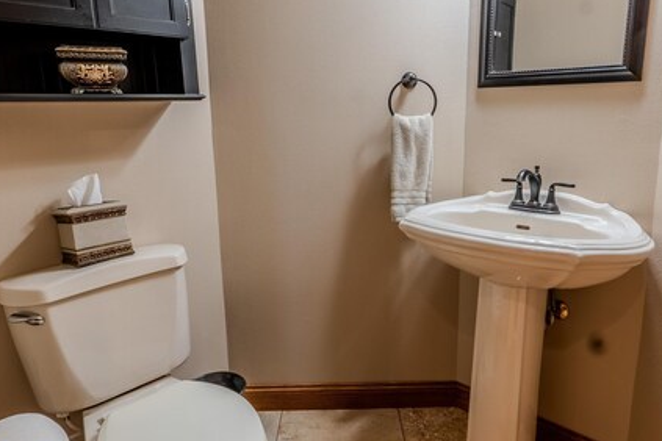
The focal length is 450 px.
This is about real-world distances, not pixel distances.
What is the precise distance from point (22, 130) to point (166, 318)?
2.08 ft

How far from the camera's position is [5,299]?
3.83 feet

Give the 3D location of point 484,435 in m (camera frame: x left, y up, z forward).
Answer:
(-0.47, -0.66, 1.40)

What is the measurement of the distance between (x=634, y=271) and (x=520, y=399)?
503 millimetres

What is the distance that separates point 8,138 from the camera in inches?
47.8

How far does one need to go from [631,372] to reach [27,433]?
1.55 meters

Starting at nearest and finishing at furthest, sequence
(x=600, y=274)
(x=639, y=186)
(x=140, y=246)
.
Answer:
1. (x=600, y=274)
2. (x=639, y=186)
3. (x=140, y=246)

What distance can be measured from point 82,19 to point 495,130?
1.25 metres

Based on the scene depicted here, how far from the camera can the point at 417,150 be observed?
59.4 inches

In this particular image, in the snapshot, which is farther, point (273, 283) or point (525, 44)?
point (273, 283)

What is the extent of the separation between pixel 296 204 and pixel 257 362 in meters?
0.65

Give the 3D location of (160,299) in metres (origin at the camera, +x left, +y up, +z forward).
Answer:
(0.49, -0.23, 1.37)

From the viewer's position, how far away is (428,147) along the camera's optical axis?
151cm

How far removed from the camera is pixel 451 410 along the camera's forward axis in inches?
71.5

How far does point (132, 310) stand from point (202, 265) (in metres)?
0.39

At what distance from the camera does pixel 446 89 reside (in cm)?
157

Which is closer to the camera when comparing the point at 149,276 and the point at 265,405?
the point at 149,276

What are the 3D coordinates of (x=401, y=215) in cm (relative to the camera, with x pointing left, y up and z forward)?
(-24, 2, 153)

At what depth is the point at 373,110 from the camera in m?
1.58

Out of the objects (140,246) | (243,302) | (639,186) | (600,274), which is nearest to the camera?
(600,274)

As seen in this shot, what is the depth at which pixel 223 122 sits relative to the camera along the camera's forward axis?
163cm

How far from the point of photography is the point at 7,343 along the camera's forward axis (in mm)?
1278
